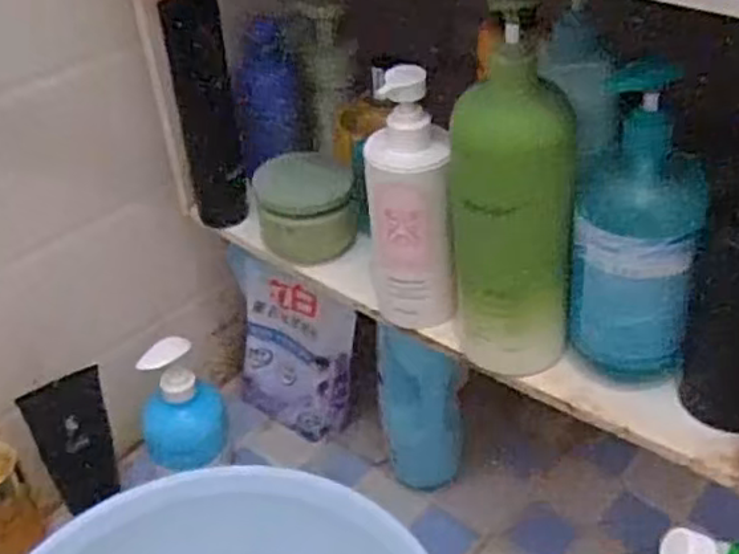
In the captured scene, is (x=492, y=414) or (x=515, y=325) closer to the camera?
(x=515, y=325)

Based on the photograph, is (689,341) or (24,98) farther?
(24,98)

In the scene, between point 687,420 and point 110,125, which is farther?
point 110,125

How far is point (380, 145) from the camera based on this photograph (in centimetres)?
60.7

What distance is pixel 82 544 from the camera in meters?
0.756

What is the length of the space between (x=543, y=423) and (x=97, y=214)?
538 mm

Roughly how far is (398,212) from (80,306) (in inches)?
16.96

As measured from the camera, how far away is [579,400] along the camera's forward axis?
0.595 meters

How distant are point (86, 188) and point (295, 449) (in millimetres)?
400

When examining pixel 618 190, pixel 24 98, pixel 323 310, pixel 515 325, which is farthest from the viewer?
pixel 323 310

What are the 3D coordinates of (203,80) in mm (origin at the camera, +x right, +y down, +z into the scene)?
(-141, -167, 723)

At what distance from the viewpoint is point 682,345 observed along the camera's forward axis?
0.568m

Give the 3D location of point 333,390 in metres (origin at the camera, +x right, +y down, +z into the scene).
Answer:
(-0.041, 0.131, 0.979)

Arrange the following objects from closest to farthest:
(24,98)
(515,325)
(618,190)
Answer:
1. (618,190)
2. (515,325)
3. (24,98)

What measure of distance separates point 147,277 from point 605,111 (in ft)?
1.856

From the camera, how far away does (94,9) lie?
2.589 feet

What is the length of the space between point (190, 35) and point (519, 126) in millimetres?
317

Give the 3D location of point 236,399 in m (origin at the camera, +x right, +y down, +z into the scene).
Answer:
(-0.165, 0.153, 1.060)

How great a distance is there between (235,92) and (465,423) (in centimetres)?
46.7

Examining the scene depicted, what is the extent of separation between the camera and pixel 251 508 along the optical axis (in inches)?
32.72

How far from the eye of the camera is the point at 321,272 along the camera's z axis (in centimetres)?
75.3

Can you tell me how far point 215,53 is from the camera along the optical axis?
722 mm

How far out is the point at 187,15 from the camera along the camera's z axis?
690mm
